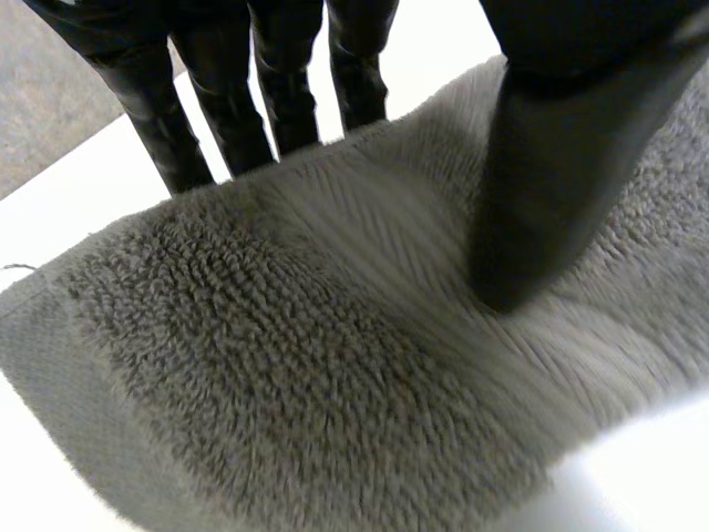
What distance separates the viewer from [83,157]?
1.579 ft

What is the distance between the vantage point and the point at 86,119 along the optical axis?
51.0cm

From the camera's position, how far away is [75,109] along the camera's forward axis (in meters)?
0.500

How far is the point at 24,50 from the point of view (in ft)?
1.489

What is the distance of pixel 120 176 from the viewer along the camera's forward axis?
41.5 centimetres

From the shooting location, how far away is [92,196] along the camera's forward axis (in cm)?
40.8

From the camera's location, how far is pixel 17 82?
0.461m

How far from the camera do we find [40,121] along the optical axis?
0.486 metres

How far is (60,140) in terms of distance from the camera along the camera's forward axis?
19.82 inches
